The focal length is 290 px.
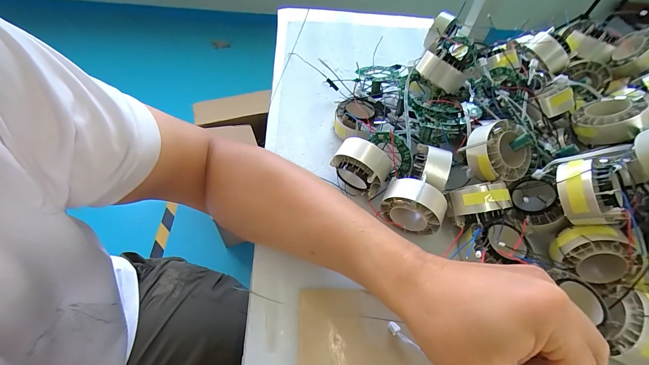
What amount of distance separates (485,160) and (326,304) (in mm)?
225

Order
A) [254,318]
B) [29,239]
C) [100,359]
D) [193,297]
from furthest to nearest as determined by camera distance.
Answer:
[193,297]
[100,359]
[254,318]
[29,239]

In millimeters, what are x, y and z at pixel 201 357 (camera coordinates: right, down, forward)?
(-167, 236, 386)

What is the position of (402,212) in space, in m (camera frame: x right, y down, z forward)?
(0.093, 0.036, 0.342)

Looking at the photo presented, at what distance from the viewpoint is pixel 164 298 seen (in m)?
0.42

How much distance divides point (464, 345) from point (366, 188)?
20.5 centimetres

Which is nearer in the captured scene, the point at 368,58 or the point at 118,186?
the point at 118,186

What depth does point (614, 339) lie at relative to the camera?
9.98 inches

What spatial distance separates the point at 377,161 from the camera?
1.029 feet

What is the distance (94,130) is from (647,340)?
1.529 feet

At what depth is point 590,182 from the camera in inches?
10.66

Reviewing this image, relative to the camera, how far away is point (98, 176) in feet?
0.73

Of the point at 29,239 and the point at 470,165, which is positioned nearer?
the point at 29,239

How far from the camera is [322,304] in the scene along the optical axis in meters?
0.29

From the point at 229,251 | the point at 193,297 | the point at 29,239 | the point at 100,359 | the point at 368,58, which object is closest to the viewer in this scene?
the point at 29,239

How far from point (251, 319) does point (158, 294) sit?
237 mm

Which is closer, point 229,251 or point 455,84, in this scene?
point 455,84

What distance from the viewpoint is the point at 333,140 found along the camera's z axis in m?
0.42

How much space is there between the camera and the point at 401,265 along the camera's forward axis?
0.19m

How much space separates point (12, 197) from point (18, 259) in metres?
0.05

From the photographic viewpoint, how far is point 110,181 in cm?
23.0

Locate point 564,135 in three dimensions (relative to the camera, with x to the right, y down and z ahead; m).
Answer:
(0.313, -0.062, 0.372)

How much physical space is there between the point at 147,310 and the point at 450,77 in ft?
1.73
